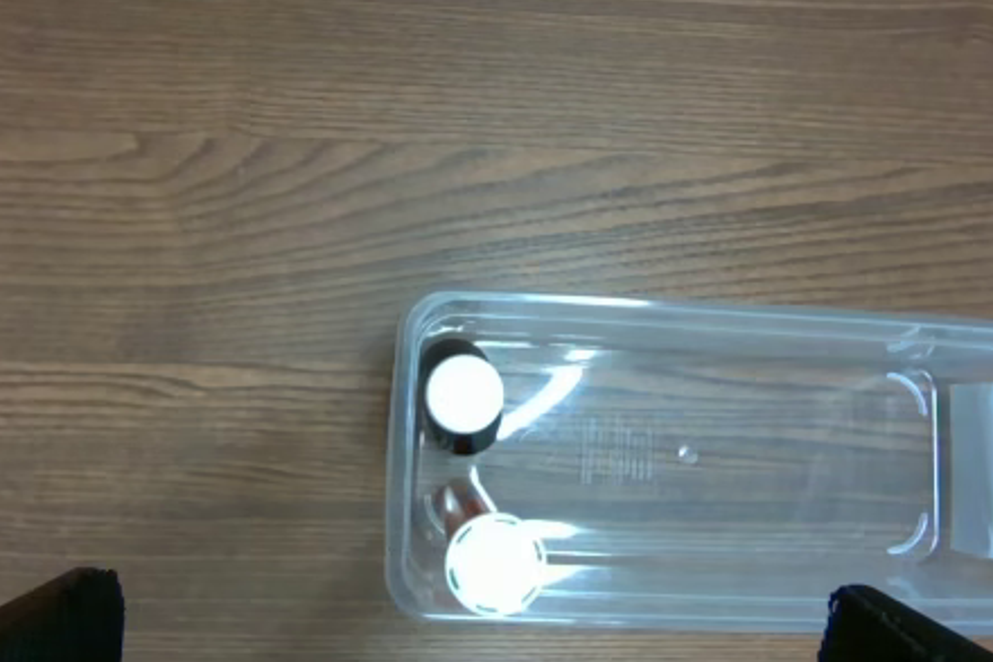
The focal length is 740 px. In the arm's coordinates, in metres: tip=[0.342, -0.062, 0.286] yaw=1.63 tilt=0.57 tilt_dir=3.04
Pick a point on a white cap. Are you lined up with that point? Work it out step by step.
White cap: pixel (495, 550)
Where the gripper would land: (408, 476)
Error right in the image: about 0.025 m
Error up in the image: about -0.015 m
Image right, in the arm's axes = (cos(yaw), sin(yaw)) = (cos(1.63), sin(1.63)) = (-0.059, 0.998)
Image up, in the arm's axes = (-sin(yaw), cos(yaw)) = (-0.998, -0.059)
Move = error right * image right + error up * image up = 0.025 * (-0.059, 0.998) + (-0.015) * (-0.998, -0.059) = (0.013, 0.026) m
New position = tip + move = (0.342, -0.062) + (0.013, 0.026) = (0.355, -0.036) m
Length of the move = sqrt(0.013^2 + 0.026^2) = 0.029 m
Lined up (within 0.02 m)? 0.029 >= 0.02, so no
